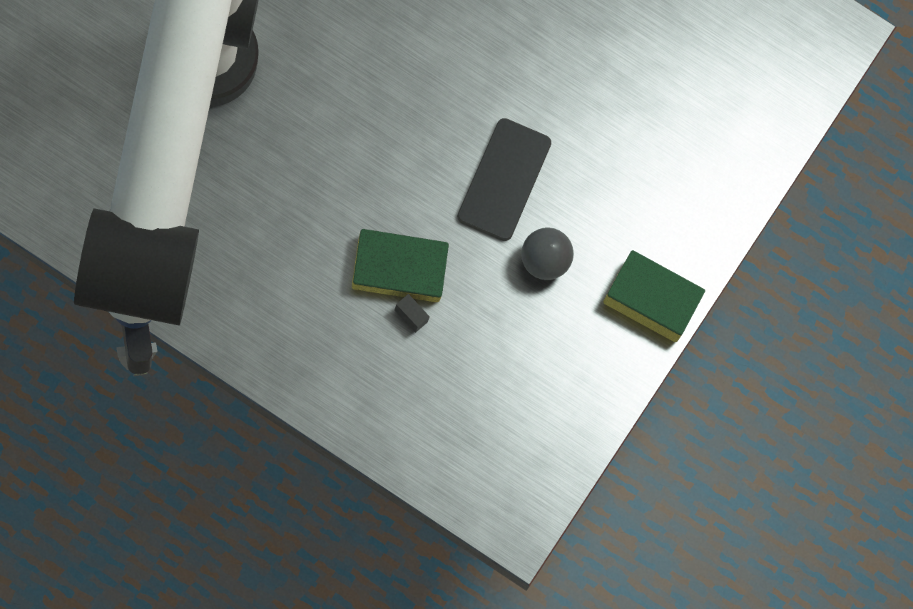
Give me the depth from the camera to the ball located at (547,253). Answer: Estimated at 3.68 m.
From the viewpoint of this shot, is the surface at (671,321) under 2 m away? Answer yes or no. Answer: no
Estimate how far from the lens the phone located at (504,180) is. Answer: Somewhere near 3.76 m.
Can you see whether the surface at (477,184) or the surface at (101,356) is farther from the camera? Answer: The surface at (101,356), it's more distant.
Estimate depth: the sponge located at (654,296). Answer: 3.71 m from the camera.
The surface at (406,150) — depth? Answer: About 3.76 m from the camera.
